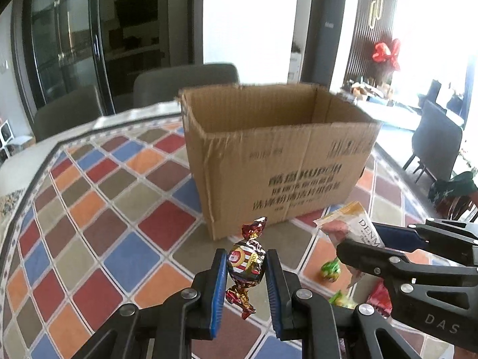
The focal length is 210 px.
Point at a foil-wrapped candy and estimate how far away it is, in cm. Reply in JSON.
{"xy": [246, 264], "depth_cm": 11.4}
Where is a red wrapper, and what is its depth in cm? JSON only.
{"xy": [381, 299], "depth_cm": 19.7}
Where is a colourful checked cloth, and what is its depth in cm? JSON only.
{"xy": [98, 230], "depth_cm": 26.0}
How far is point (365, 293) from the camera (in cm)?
21.9
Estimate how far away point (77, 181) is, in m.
0.330
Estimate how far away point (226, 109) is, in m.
0.279
